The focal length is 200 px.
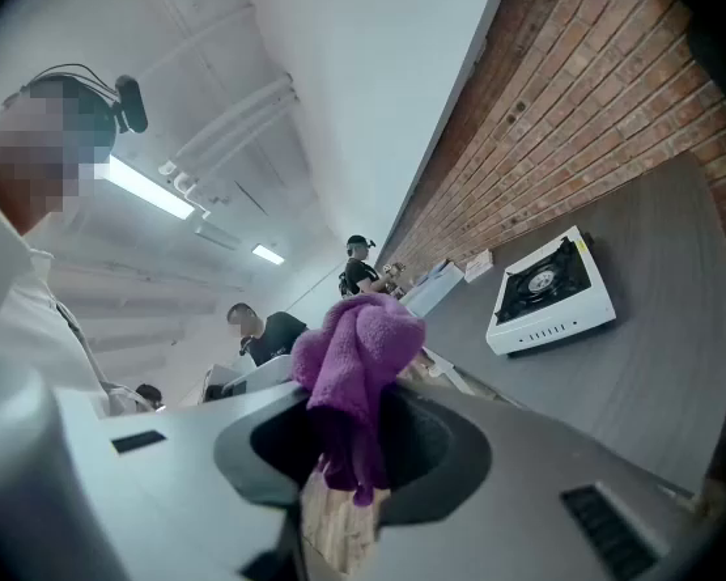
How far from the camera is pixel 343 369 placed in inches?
3.32

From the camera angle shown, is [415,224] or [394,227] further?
[394,227]

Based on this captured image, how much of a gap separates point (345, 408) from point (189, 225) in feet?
8.67

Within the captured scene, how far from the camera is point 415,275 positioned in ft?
9.53

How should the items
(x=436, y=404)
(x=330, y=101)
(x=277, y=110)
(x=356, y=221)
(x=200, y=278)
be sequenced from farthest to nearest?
(x=200, y=278)
(x=356, y=221)
(x=277, y=110)
(x=330, y=101)
(x=436, y=404)

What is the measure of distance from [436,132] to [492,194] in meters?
0.44

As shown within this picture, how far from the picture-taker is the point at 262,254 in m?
3.42

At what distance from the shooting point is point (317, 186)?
3084 millimetres

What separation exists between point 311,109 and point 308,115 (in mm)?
172

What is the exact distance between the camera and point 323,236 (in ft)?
15.82

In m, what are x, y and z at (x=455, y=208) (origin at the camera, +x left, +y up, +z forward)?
(-0.638, 0.550, 1.218)

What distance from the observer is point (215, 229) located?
6.506ft

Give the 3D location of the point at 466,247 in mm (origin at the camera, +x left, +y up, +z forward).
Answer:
(-810, 326, 1432)

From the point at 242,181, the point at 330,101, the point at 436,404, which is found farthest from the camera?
the point at 242,181

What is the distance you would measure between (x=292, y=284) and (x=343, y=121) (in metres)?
4.07

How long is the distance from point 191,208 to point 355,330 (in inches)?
92.54

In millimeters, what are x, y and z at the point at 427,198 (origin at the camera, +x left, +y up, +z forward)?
(-499, 704, 1393)

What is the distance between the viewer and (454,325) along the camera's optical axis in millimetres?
774

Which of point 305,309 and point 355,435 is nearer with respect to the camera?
point 355,435

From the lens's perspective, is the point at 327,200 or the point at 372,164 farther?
the point at 327,200

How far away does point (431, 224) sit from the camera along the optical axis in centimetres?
160.9

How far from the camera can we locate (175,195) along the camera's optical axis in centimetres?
123.9

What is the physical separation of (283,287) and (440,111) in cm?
475.0
